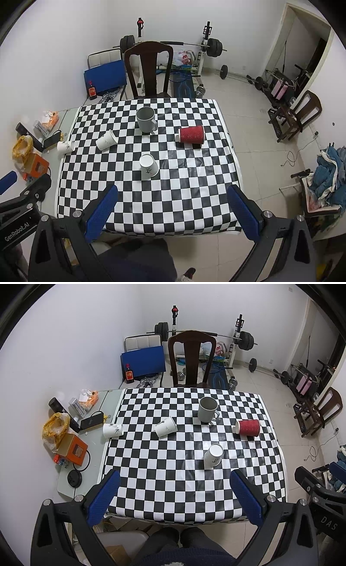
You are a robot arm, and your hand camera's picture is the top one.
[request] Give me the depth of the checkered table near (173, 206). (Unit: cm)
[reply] Maybe 46.3 cm.
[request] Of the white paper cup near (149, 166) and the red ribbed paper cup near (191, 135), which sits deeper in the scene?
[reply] The red ribbed paper cup is further away.
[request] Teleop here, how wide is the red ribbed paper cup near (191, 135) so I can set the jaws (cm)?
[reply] Just about 7.3 cm.
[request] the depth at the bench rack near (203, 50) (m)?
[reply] Roughly 1.608 m from the viewpoint.
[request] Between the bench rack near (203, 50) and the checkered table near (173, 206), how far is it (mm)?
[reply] 2105 mm
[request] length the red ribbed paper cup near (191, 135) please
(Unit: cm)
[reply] Roughly 10.5 cm.
